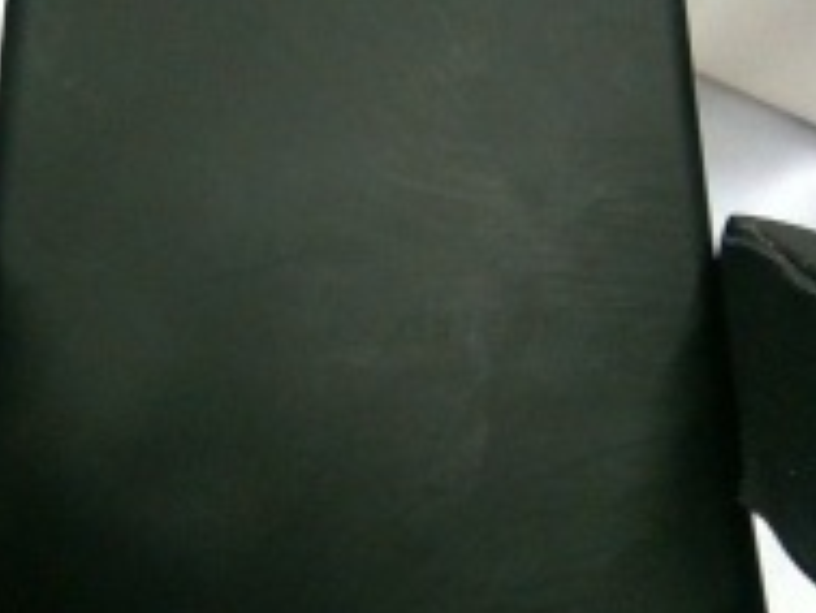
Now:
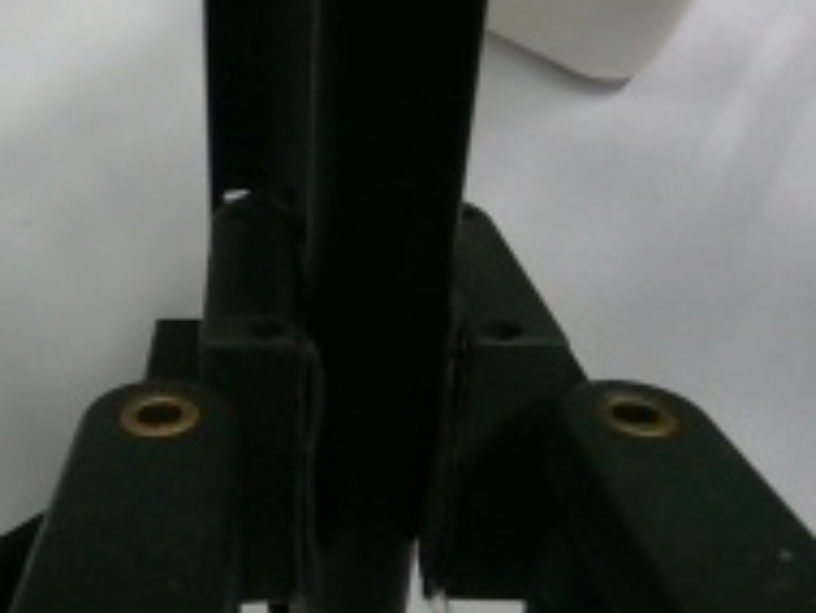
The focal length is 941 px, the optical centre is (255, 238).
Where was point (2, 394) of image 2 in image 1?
hidden
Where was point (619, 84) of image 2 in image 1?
out of view
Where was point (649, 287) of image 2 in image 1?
out of view
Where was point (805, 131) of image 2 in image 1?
out of view
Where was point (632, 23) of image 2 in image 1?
out of view
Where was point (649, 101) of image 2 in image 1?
out of view
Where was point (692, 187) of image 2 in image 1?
out of view
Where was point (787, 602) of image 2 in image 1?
on the gripper
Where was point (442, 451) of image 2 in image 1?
on the gripper
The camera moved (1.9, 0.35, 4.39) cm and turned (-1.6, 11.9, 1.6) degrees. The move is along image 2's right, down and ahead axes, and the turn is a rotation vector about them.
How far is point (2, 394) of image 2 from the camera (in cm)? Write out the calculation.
Same point in image 1: hidden, so can't triangulate
Depth ≈ 21.6 cm
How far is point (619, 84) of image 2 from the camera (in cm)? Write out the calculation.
Same point in image 1: out of view, so can't triangulate
Depth ≈ 31.0 cm
